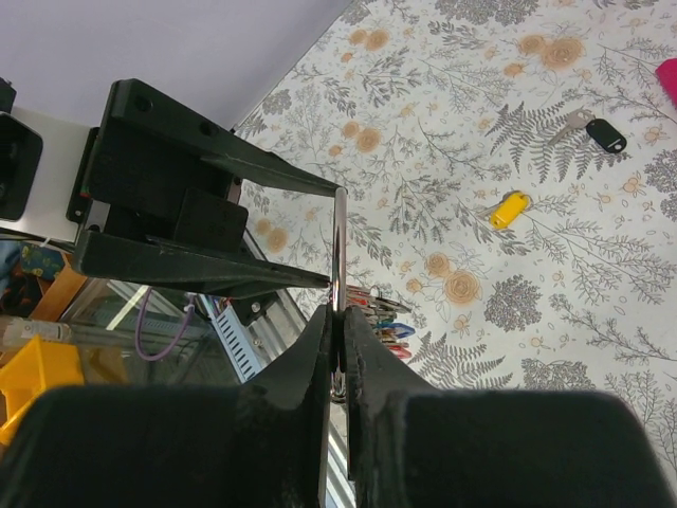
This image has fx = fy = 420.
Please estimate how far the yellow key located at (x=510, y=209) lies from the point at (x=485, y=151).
8.7 centimetres.
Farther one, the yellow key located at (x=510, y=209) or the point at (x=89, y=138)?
The yellow key located at (x=510, y=209).
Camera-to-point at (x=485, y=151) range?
51.3 centimetres.
